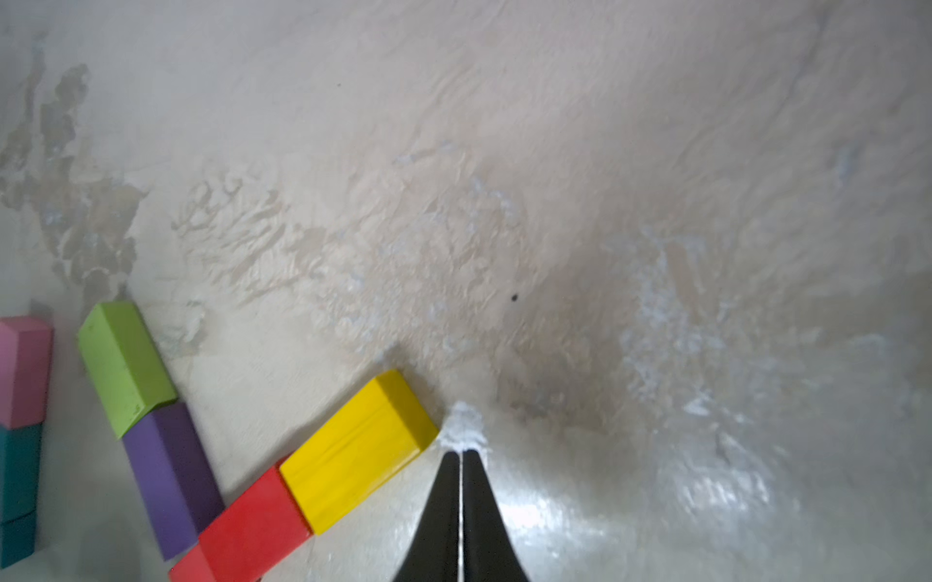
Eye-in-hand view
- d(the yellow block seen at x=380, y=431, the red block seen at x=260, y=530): 7.2 cm
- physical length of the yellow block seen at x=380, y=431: 6.1 cm
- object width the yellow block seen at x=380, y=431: 2.8 cm
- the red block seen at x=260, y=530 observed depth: 13.3 cm
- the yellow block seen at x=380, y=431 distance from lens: 11.4 cm
